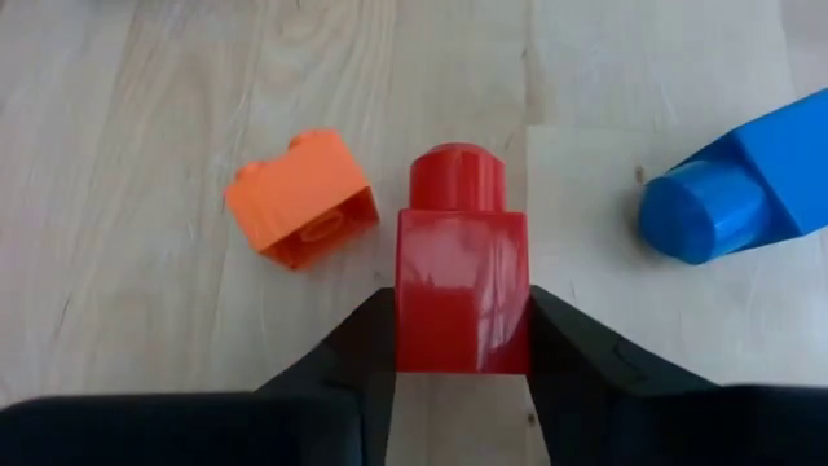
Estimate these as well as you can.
the small red block seen at column 462, row 264 broader than 0.6 inches
Return a boolean. Answer: True
Depth to the blue block seen at column 725, row 194, please. Measure in inches. A rough figure will do. Answer: 4
From end to end, how long is the small red block seen at column 462, row 264? Measure in inches. A rough figure will do. Answer: 2
Along the viewing direction, how far away is the small red block seen at column 462, row 264? Measure in inches. A rough figure will do. Answer: 4
i need the depth for the orange block seen at column 300, row 198
Measure in inches. A rough figure will do. Answer: 4
